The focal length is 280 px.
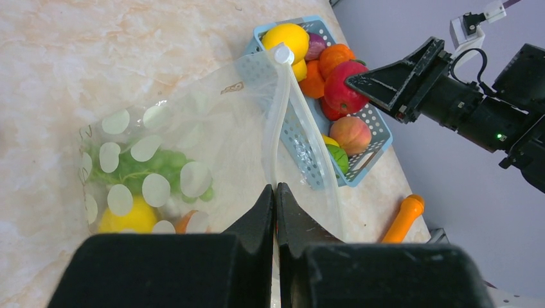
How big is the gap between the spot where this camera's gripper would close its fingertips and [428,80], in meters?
0.284

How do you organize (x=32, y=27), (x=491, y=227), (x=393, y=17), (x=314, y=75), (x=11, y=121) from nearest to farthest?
(x=11, y=121) < (x=32, y=27) < (x=314, y=75) < (x=491, y=227) < (x=393, y=17)

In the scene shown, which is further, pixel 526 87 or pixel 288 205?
pixel 526 87

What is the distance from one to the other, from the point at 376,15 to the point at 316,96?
1.285 feet

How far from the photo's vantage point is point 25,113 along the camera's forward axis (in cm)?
29.1

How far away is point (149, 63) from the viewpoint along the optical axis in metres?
0.394

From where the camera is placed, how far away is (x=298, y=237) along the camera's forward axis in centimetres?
7.9

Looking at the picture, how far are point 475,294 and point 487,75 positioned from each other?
75.7cm

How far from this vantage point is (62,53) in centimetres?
33.0

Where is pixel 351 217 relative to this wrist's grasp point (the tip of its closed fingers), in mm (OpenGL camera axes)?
(147, -106, -397)

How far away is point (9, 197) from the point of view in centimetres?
26.3

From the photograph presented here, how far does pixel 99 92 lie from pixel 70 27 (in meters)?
0.092

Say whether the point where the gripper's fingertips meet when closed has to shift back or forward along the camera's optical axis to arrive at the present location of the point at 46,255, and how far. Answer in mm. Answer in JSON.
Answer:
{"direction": "forward", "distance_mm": 117}

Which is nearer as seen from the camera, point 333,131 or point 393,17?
point 333,131

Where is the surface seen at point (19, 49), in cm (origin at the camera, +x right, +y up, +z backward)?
(-28.6, 11.7, -30.6)

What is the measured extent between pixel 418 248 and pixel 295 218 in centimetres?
6.5

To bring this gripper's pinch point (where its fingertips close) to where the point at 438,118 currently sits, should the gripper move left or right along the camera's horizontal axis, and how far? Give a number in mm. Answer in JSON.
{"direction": "right", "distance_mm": 200}

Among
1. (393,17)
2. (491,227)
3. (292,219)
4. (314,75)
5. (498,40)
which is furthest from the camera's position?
(393,17)

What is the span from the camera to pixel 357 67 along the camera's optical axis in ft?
1.379

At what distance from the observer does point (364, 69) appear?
414mm

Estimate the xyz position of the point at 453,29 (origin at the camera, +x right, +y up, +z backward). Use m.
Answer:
(0.230, 0.163, -0.359)

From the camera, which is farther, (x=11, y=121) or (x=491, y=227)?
(x=491, y=227)

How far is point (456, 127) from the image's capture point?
33.1 centimetres

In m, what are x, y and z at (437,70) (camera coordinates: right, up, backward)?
(0.194, 0.101, -0.333)

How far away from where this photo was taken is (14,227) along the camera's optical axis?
0.849 ft

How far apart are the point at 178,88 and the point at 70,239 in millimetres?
233

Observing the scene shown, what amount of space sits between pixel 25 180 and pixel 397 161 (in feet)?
2.366
